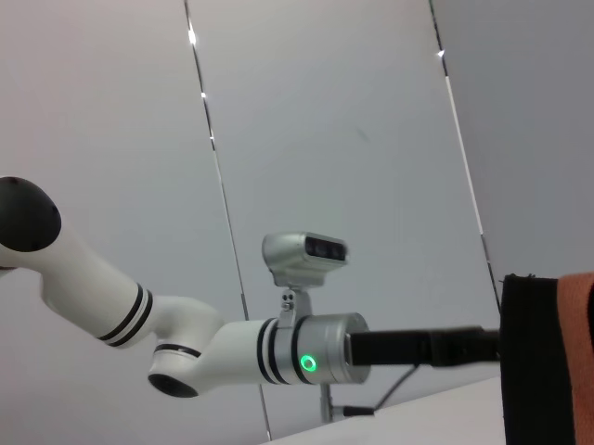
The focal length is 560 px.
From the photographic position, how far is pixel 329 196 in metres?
0.890

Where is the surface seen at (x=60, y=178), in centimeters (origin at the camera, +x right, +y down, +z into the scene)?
(-34.4, -6.4, 80.5)

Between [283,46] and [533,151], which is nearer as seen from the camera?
[533,151]

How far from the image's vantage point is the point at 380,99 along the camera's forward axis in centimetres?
92.6

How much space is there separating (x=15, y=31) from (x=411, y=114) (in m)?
0.614

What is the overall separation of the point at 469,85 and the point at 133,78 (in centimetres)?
52.3

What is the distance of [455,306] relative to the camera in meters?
0.917

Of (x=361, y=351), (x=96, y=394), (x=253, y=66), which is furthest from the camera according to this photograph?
(x=253, y=66)

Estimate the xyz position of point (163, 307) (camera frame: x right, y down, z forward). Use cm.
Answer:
(-12.6, 7.6, 51.1)

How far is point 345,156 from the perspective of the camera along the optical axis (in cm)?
90.3

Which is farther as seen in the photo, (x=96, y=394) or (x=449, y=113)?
(x=449, y=113)

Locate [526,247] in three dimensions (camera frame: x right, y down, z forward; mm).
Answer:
(333, 35, 844)

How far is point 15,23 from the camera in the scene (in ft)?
2.677

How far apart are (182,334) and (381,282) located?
1.477 ft

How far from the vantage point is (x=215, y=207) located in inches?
33.36

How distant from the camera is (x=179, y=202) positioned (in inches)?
32.91

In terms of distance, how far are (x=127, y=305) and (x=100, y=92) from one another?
0.459 m

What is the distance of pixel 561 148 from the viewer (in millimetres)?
744

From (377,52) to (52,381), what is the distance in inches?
27.52

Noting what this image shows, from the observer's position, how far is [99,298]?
47.1cm

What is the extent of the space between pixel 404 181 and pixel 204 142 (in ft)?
1.071

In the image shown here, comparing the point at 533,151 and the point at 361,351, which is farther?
the point at 533,151

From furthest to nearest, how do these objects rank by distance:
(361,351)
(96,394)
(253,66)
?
1. (253,66)
2. (96,394)
3. (361,351)
